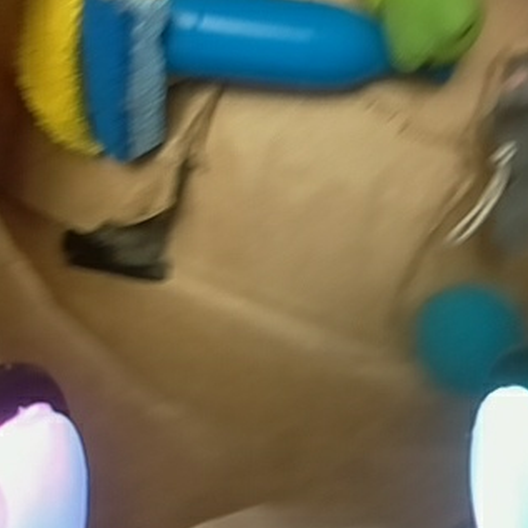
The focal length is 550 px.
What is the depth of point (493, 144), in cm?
18.3
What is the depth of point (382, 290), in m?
0.230
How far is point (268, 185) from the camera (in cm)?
23.1
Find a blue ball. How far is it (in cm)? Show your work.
Location: (468, 333)
Endpoints: (427, 374), (499, 293)
Size in pixels = √((499 − 427)² + (374 − 293)²) = 108 px
Physical size ≈ 3.9 cm
Distance = focal length × physical size ÷ size in pixels = 550 × 3.9 ÷ 108 = 19.9 cm
